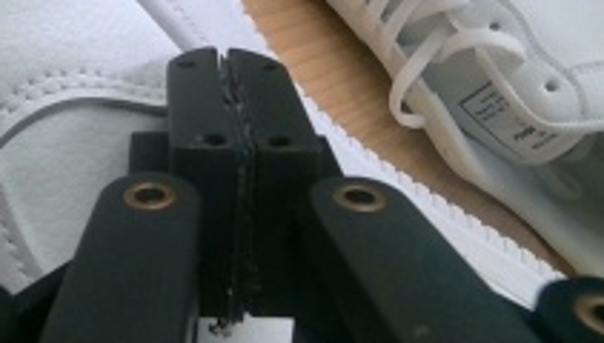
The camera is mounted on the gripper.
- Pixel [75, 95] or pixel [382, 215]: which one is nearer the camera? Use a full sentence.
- When pixel [75, 95] and pixel [382, 215] are compared by distance to the camera, the closer is pixel [382, 215].
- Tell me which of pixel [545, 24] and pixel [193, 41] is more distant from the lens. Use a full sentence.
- Between pixel [545, 24] and pixel [193, 41], the more distant from the lens is pixel [545, 24].
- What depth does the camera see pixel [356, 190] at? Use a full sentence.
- From where the picture was taken, pixel [356, 190] is about 3.2 in away.
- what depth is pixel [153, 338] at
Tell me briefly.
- The camera sees pixel [153, 338] at a depth of 2.2 in.
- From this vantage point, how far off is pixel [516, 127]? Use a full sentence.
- From where the picture was taken, pixel [516, 127] is about 11.2 in away.
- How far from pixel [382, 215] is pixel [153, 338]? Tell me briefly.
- The distance separating pixel [153, 338] and pixel [382, 215] is roughly 1.3 in.
